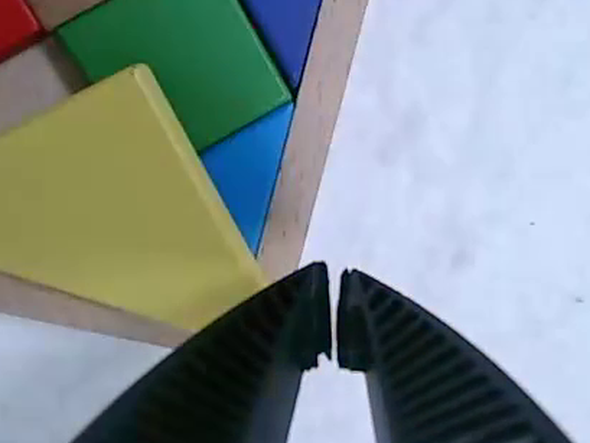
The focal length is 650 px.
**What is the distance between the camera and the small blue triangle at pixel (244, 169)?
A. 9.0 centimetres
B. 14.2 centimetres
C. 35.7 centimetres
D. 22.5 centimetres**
B.

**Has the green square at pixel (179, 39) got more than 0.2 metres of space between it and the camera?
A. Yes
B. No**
B.

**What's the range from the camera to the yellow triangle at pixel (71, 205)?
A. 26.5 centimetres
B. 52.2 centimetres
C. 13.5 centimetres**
C.

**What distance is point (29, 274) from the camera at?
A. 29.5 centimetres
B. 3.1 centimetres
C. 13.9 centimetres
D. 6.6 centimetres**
C.

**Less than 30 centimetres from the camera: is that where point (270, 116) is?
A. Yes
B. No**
A.

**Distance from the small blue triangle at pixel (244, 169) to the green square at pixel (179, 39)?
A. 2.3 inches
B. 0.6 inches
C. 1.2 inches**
C.

